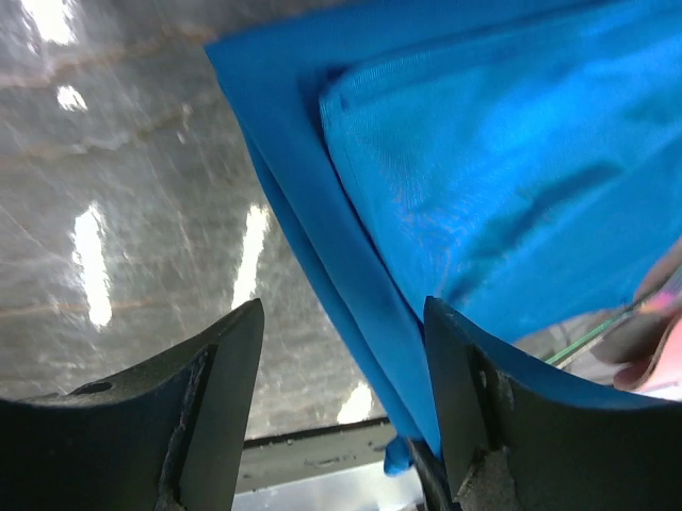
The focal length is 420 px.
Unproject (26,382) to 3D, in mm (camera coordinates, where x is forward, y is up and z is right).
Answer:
(193, -59, -150)

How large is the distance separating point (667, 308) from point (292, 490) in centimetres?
42.6

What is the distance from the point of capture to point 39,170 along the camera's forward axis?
0.120m

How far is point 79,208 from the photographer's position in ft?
0.435

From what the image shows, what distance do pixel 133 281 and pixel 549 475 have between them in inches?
6.11

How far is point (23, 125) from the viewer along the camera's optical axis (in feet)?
0.360

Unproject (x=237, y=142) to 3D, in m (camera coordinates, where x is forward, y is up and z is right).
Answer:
(0.131, 0.036, -0.035)

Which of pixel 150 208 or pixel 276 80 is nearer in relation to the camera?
pixel 276 80

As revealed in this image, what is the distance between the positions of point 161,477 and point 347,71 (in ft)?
0.350

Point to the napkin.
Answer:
[480, 160]

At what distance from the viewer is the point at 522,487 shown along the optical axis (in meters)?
0.069

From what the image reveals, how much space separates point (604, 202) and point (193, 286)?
0.665ft

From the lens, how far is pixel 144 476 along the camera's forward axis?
0.214 ft

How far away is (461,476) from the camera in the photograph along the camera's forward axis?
102 millimetres

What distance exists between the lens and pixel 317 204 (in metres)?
0.141

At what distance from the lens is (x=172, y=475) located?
0.073 meters

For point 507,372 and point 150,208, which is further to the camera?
point 150,208

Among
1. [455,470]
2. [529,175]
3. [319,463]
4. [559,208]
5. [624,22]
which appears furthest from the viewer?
[319,463]
